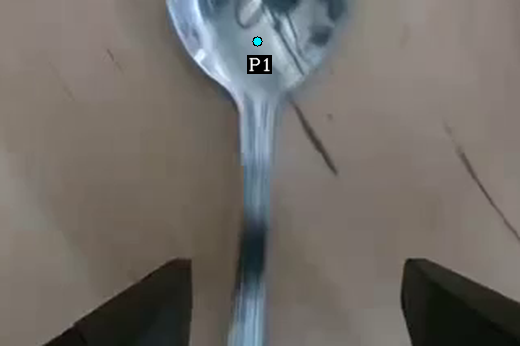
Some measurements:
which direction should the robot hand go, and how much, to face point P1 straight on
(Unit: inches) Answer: left by 0.3 inches and up by 1.8 inches
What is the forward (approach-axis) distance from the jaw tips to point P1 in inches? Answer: 0.4 inches
